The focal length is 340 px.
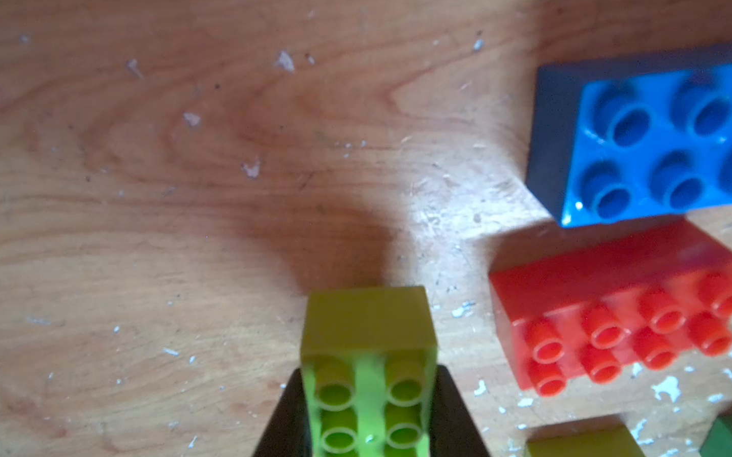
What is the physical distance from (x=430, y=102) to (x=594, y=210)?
4.3cm

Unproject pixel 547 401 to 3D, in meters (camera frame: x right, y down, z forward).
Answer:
(0.079, 0.070, 0.155)

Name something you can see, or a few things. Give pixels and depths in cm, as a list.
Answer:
- red brick (618,313): 9.8 cm
- blue brick (692,133): 6.4 cm
- lime brick (369,386): 8.5 cm
- counter (92,161): 8.4 cm

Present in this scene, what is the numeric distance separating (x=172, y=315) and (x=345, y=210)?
6.6 cm

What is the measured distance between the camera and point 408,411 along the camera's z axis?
0.09m

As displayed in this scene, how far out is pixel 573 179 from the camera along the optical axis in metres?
0.07

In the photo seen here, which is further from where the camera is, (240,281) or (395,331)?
(240,281)

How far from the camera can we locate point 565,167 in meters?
0.07

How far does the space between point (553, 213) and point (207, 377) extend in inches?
4.95

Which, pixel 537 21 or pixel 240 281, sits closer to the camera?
pixel 537 21

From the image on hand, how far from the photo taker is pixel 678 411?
0.17 meters

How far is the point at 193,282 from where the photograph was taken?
0.350 ft

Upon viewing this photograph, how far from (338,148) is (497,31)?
0.148ft

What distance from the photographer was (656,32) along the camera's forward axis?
76mm

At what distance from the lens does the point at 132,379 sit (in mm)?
128

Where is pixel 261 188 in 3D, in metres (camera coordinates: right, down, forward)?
(-0.028, -0.010, 0.091)

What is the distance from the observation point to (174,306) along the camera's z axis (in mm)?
111
